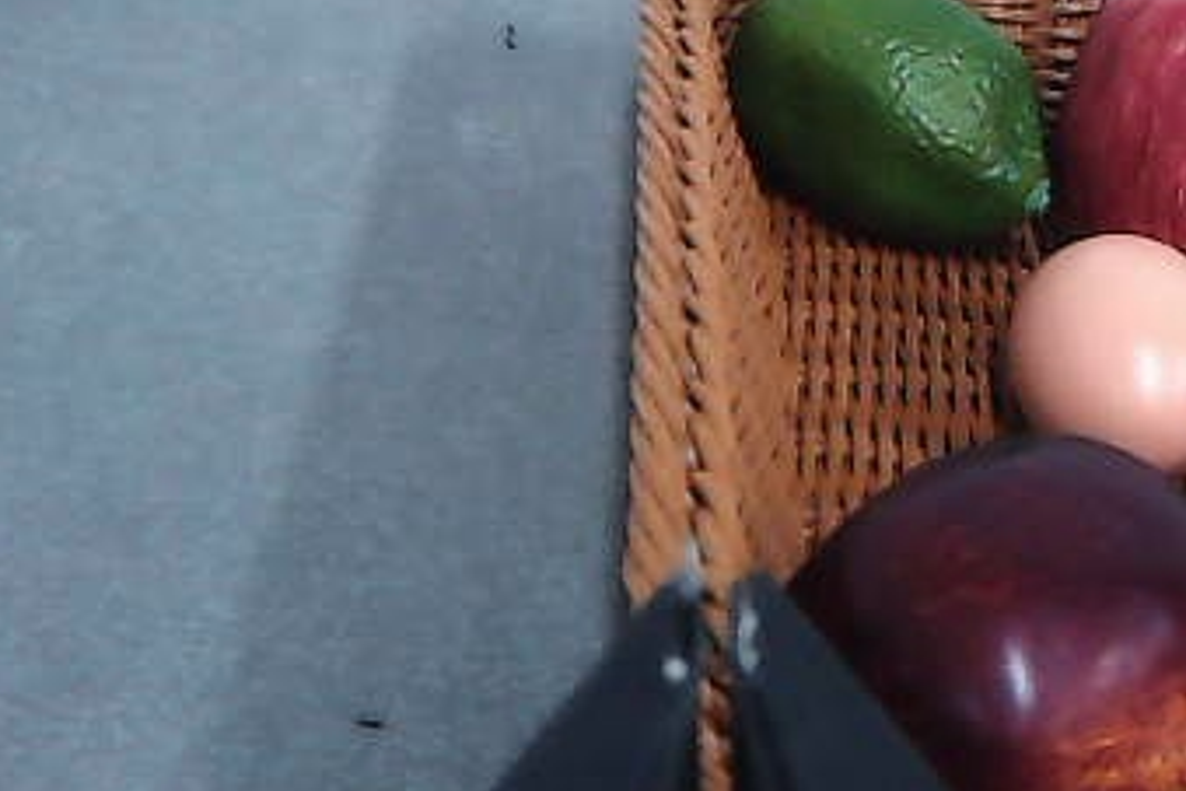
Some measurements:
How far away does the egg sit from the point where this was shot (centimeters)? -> around 29.3 cm
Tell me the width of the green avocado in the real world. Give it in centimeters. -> around 5.9 cm
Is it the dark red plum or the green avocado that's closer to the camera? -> the dark red plum
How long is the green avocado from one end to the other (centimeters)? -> around 8.3 cm
